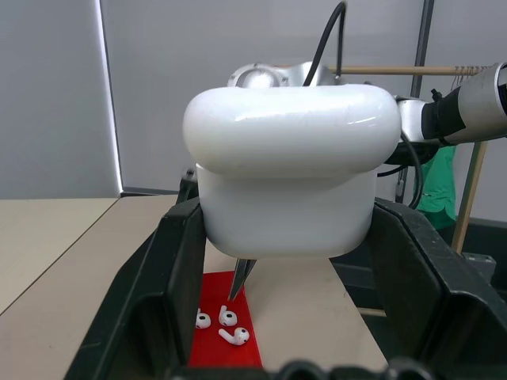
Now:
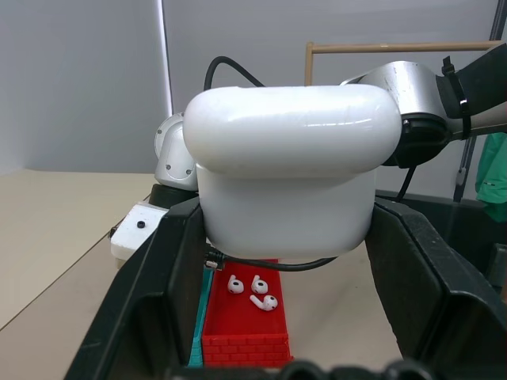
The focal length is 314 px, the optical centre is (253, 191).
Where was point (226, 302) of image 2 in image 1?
[193, 339]
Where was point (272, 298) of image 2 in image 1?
[243, 330]
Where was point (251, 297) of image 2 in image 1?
[220, 331]
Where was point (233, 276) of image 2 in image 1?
[199, 310]
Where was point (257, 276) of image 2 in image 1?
[223, 307]
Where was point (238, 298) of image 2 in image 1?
[205, 334]
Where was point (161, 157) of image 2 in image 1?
moved
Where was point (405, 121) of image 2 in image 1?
hidden
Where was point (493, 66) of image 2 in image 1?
moved
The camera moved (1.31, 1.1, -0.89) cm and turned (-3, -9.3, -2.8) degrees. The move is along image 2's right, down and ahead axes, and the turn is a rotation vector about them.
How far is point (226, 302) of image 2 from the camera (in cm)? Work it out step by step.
Match in image 1: (193, 339)
Lens distortion: small
Corrected for the turn = (193, 339) rotated by (3, 9.3, 2.8) degrees = (239, 315)
Shift in x = 239 - 226 = 13 px
Pixels from centre = 239 - 253 = -14 px
Depth = (focal length * move right - pixels from centre * move ahead) / shift = (314 * 1.31 - (-14) * (-0.89)) / 13 = (411.34 - 12.46) / 13 = 398.88 / 13 = 30.7 cm
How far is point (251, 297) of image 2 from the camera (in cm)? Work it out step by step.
Match in image 1: (220, 331)
Lens distortion: small
Corrected for the turn = (220, 331) rotated by (3, 9.3, 2.8) degrees = (265, 311)
Shift in x = 265 - 251 = 14 px
Pixels from centre = 265 - 253 = 12 px
Depth = (focal length * move right - pixels from centre * move ahead) / shift = (314 * 1.31 - 12 * (-0.89)) / 14 = (411.34 - (-10.68)) / 14 = 422.02 / 14 = 30.1 cm
